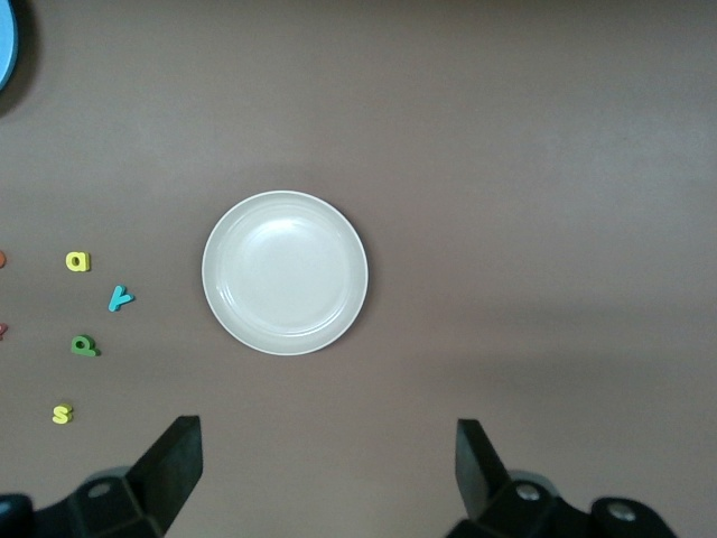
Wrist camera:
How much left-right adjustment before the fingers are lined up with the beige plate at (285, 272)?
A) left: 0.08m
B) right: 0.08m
A) left: 0.08m
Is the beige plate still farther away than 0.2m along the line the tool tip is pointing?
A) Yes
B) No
A) Yes
